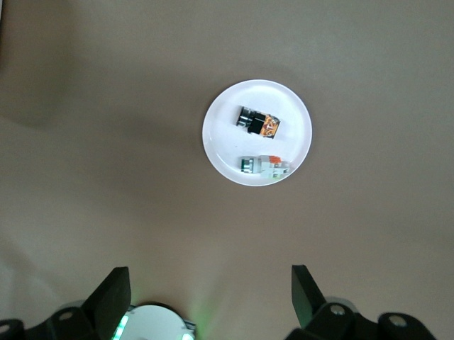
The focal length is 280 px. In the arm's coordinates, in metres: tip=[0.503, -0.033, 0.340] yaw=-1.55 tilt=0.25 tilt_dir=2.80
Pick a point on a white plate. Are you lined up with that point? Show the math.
White plate: at (228, 142)
Going straight down, the gripper lands at: (237, 138)
Error right in the image ≈ -0.017 m
Error up in the image ≈ -0.007 m
Image right, in the arm's axes = (cos(yaw), sin(yaw)) = (cos(-1.55), sin(-1.55)) = (0.021, -1.000)
Image up, in the arm's axes = (-sin(yaw), cos(yaw)) = (1.000, 0.021)
Move = error right × image right + error up × image up = -0.017 × (0.021, -1.000) + (-0.007) × (1.000, 0.021) = (-0.007, 0.017) m
Target = tip + move = (0.503, -0.033) + (-0.007, 0.017) = (0.496, -0.016) m
Distance to move = √((-0.007)² + 0.017²) = 0.018 m
Lined up (within 0.02 m)? 0.018 < 0.02, so yes
